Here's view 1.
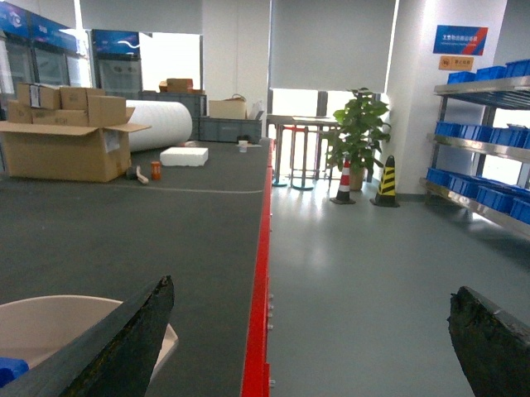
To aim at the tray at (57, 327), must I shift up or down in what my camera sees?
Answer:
down
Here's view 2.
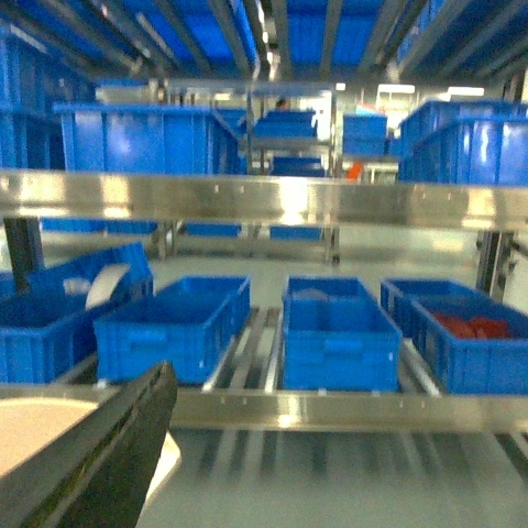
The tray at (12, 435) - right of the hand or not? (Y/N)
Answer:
N
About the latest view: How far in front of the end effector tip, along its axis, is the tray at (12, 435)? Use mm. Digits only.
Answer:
145
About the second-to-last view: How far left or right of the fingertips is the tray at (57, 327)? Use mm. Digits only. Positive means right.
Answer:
-232
